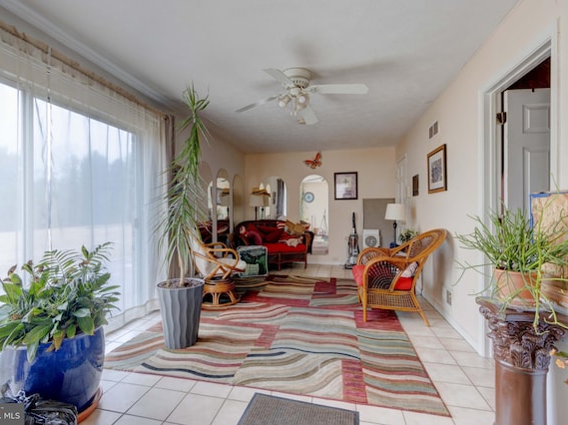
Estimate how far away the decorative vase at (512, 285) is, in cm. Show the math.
Opposite edges: (493, 279), (536, 279)
Actual span ≈ 19.6 cm
Span in the image = 536 - 493 = 43 px
Focal length ≈ 260 px
Depth = focal length · actual span / span in the image = 260 · 19.6 / 43 = 118.5 cm
